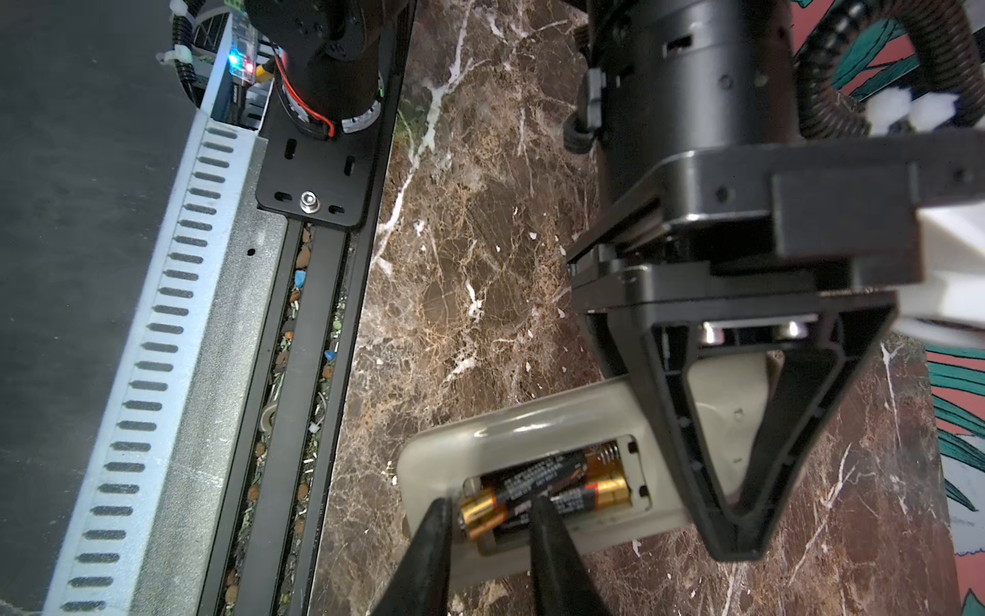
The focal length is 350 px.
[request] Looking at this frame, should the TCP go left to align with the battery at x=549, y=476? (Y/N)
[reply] N
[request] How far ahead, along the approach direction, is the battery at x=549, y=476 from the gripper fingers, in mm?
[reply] 16 millimetres
